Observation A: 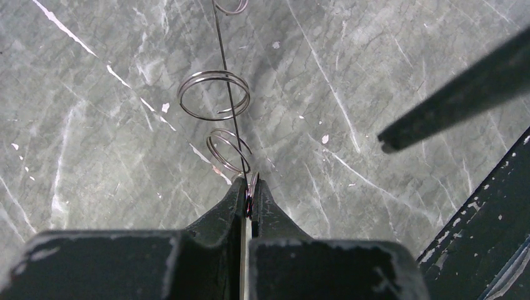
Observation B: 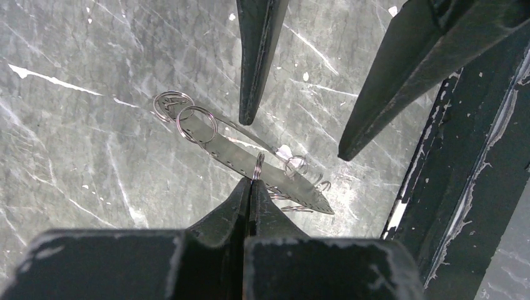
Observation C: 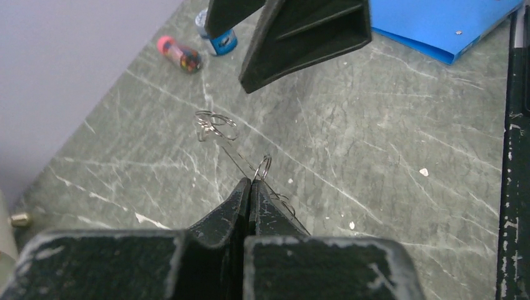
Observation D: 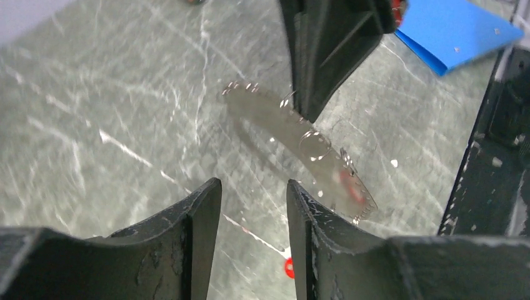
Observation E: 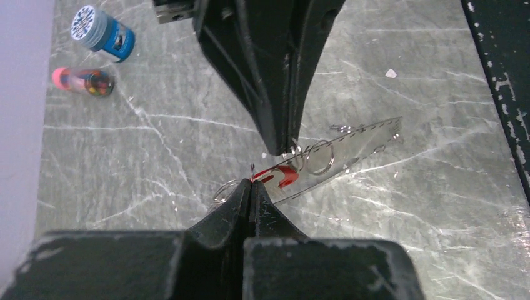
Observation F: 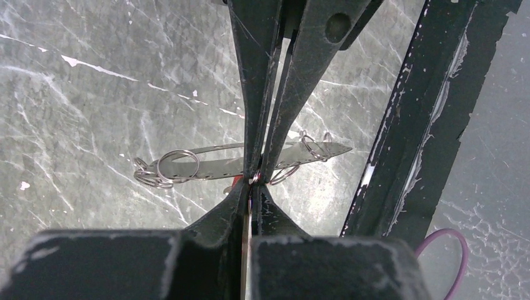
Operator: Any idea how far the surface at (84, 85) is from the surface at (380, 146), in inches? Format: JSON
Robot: {"value_in": 16.0}
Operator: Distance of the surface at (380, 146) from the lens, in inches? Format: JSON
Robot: {"value_in": 14.9}
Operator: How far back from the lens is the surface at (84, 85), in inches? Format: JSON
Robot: {"value_in": 13.8}
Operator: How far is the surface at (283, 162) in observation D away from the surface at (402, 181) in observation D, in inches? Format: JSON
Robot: {"value_in": 5.8}
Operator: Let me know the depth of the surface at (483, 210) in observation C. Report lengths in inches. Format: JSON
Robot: {"value_in": 11.0}
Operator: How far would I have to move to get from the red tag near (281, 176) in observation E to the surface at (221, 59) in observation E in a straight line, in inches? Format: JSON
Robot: {"value_in": 3.1}
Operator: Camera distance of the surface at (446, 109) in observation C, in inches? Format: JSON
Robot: {"value_in": 13.7}
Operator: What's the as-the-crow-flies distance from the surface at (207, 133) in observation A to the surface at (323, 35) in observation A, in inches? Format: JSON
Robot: {"value_in": 5.4}
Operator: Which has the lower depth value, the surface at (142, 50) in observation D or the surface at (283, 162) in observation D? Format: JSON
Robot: {"value": "surface at (283, 162) in observation D"}
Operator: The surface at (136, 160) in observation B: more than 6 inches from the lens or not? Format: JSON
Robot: {"value": true}
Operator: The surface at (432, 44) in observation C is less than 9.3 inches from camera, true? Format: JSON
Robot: {"value": false}
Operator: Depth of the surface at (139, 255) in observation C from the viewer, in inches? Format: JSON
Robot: {"value_in": 1.3}
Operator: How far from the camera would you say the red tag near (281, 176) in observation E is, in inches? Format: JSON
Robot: {"value_in": 6.7}
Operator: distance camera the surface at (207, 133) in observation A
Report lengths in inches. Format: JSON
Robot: {"value_in": 9.2}
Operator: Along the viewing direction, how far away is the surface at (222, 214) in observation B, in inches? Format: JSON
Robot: {"value_in": 3.7}
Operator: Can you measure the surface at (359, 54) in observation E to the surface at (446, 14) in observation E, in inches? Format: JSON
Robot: {"value_in": 3.4}
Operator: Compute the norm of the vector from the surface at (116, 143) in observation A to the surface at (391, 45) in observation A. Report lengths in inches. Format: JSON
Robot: {"value_in": 10.3}
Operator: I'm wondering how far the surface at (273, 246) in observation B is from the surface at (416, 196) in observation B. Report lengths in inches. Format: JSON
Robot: {"value_in": 11.9}
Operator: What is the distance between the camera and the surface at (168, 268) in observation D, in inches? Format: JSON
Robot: {"value_in": 2.5}
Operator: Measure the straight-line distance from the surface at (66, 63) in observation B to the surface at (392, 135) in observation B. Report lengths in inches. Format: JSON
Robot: {"value_in": 13.7}
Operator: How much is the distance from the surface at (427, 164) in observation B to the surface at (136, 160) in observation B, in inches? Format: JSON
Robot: {"value_in": 12.1}
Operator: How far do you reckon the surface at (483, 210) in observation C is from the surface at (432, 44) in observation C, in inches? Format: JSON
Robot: {"value_in": 9.5}
